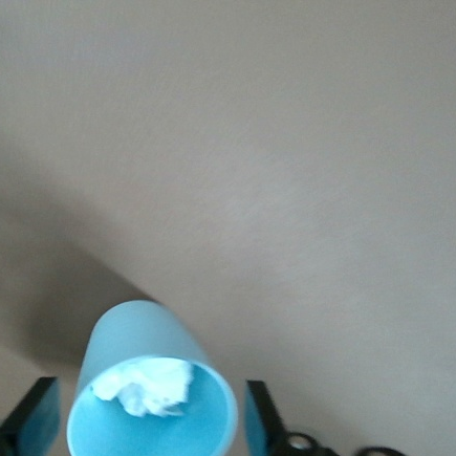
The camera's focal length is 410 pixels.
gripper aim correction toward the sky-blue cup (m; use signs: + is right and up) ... (-0.003, -0.038)
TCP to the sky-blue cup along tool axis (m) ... 0.029
